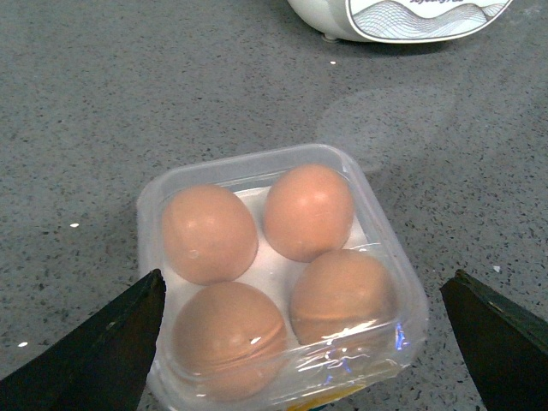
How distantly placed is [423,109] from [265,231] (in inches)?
7.80

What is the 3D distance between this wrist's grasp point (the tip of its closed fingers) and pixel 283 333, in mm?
28

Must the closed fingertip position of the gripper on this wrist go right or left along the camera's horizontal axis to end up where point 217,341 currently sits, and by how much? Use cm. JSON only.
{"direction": "left", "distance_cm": 2.6}

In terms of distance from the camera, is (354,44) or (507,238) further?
(354,44)

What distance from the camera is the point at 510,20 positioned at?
368 mm

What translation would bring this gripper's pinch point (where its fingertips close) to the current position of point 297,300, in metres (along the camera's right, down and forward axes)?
(0.000, 0.012, 0.024)

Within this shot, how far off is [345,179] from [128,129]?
0.558ft

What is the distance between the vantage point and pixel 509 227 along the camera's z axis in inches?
8.25

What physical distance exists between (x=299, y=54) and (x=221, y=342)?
0.904ft

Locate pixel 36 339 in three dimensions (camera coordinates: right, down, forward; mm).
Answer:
(-111, 60, 159)

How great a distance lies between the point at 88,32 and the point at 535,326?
1.263ft

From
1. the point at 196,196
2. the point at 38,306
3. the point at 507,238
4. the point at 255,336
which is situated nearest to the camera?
the point at 255,336

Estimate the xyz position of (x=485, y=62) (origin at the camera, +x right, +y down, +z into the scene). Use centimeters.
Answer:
(20.0, -13.9, 31.8)

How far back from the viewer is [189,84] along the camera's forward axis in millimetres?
276

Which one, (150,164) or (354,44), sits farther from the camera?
(354,44)

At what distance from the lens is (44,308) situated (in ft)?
0.547

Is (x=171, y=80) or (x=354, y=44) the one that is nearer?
(x=171, y=80)

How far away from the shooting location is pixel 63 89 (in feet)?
0.872

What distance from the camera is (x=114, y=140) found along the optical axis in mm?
236

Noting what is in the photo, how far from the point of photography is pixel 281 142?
242 mm

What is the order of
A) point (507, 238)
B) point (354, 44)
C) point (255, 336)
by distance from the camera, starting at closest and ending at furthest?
point (255, 336) < point (507, 238) < point (354, 44)

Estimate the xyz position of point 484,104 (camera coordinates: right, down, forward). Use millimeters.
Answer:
(175, -89, 281)

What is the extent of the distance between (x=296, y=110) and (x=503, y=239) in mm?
164

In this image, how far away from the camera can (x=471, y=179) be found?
23.1 cm

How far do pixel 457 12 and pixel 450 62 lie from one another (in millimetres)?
49

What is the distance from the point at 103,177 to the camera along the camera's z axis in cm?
21.6

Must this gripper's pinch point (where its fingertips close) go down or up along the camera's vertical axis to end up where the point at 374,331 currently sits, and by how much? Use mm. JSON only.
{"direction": "down", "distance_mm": 20}
